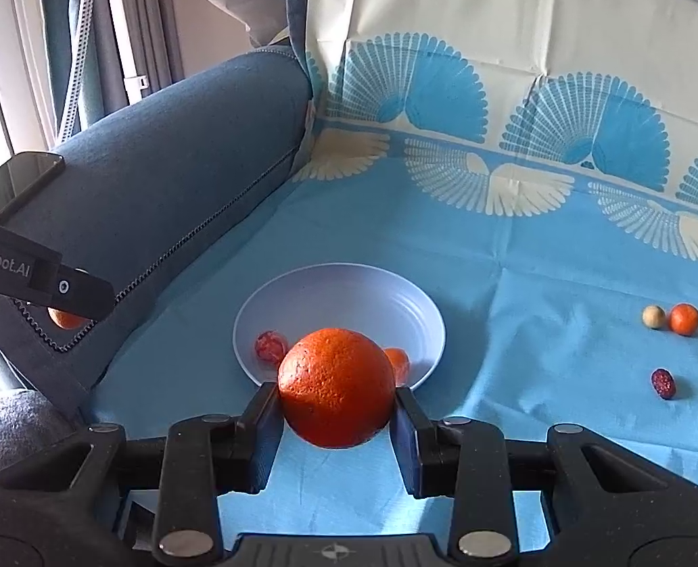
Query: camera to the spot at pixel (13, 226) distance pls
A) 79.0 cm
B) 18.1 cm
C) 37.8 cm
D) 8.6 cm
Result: C) 37.8 cm
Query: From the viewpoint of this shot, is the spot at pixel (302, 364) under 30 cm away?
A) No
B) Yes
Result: B) Yes
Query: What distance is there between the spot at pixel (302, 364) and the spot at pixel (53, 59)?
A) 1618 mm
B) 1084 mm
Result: B) 1084 mm
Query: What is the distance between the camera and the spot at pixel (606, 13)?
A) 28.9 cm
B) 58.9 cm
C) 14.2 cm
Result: B) 58.9 cm
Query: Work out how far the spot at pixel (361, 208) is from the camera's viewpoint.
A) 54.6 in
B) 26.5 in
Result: B) 26.5 in
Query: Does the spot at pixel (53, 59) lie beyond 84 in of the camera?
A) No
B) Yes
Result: A) No
